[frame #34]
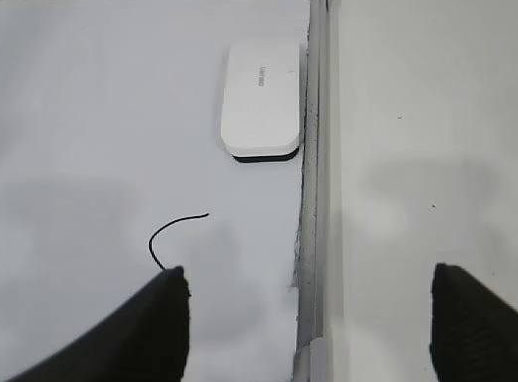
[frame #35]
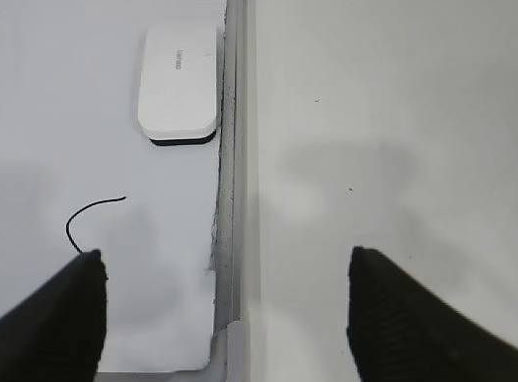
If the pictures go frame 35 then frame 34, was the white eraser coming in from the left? yes
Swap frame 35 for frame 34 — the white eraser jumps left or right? right
